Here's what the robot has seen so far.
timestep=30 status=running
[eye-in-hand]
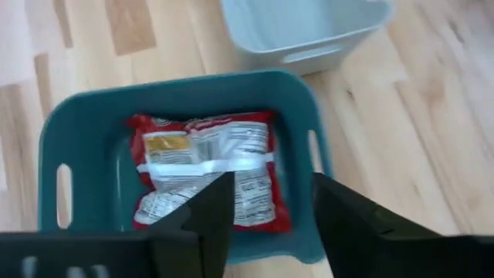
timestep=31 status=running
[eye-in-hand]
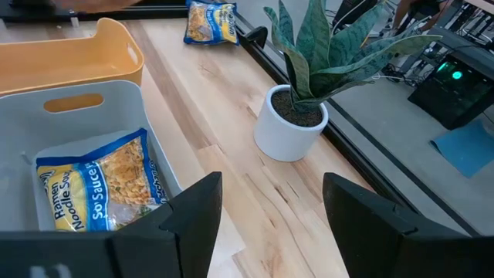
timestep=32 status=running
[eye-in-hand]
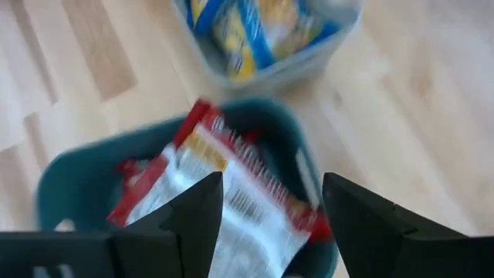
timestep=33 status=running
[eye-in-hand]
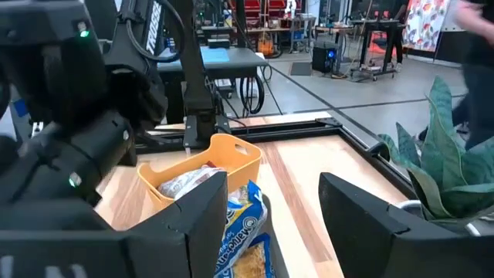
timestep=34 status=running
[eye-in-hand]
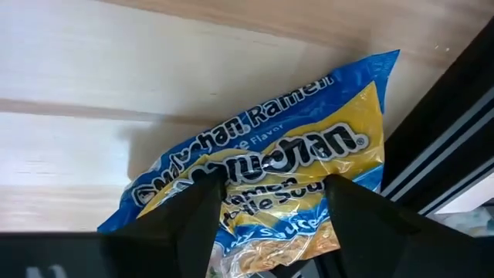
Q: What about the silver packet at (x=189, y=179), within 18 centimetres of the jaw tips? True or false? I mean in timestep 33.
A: false
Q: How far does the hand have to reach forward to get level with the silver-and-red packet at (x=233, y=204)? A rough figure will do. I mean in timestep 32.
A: 5 centimetres.
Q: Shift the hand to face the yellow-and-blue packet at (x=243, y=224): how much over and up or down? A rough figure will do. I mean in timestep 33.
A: Needs 2 centimetres left and 12 centimetres down to point at the yellow-and-blue packet at (x=243, y=224).
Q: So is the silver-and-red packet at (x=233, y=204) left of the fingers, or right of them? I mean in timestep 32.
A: Left, as far as I can tell.
